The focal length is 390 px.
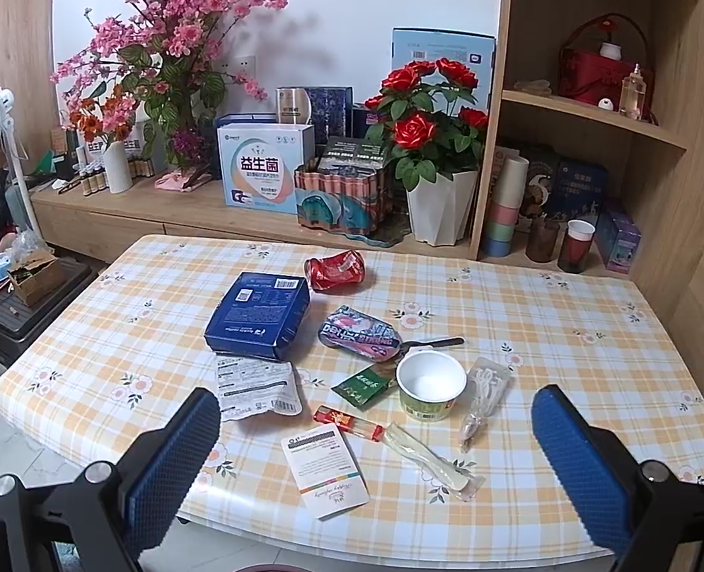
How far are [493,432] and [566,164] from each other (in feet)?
2.54

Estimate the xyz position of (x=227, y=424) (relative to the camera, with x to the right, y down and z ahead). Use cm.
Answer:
(-16.0, 17.6, 45.8)

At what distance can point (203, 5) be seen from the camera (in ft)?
2.70

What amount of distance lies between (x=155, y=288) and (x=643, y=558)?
31.32 inches

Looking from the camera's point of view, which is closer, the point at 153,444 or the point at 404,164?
the point at 153,444

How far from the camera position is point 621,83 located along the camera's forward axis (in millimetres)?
639

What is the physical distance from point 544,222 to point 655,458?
1.930ft

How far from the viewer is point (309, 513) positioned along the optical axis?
0.36 metres

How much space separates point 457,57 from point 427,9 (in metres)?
0.20

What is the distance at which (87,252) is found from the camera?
136.1 cm

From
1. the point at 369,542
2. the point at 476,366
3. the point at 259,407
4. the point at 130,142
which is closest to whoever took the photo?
the point at 369,542

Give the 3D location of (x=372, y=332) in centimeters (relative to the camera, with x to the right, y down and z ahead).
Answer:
(3.1, 7.0, 57.5)

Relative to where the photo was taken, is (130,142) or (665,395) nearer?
(665,395)

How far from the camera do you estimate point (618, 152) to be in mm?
842

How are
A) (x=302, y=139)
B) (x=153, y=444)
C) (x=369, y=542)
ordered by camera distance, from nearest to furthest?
(x=153, y=444) < (x=369, y=542) < (x=302, y=139)

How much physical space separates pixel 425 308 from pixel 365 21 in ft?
2.84

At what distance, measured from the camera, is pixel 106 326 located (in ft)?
1.98

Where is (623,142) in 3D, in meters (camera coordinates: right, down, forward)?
(0.739, -0.398, 0.822)

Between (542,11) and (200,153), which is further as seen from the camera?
(200,153)

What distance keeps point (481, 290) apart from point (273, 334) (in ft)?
1.30

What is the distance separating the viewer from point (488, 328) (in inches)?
24.06

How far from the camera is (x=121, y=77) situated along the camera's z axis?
0.99 meters

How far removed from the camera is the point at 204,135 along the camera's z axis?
118.8cm
